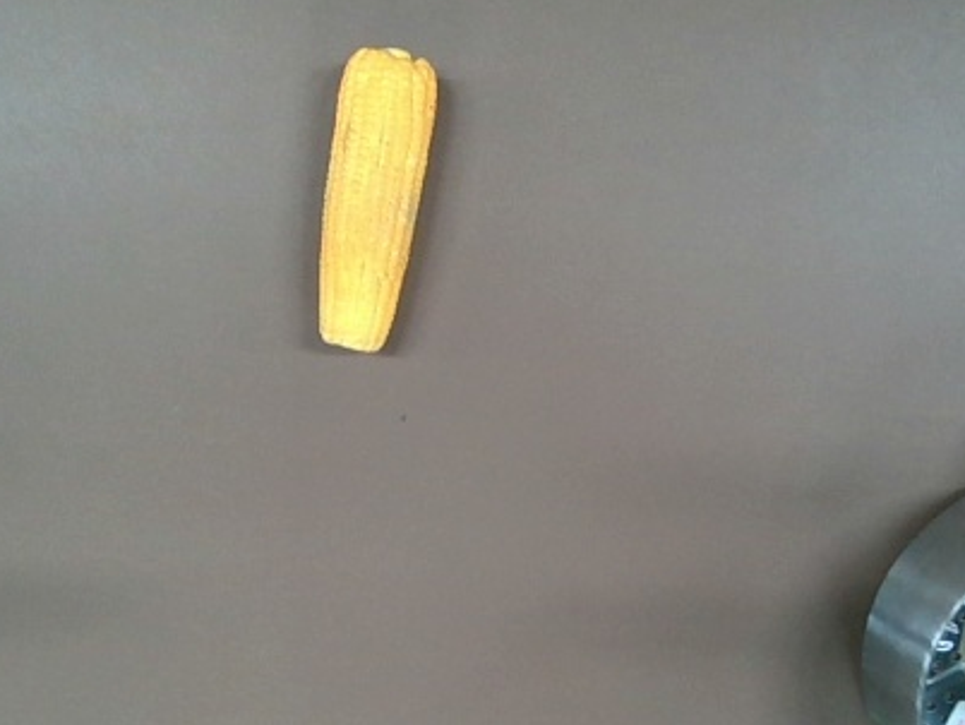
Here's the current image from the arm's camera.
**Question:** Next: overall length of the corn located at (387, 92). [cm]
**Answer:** Approximately 15.3 cm.

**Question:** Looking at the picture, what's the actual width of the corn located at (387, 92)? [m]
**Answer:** Approximately 0.047 m.

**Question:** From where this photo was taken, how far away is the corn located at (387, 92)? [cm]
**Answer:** Approximately 46.5 cm.

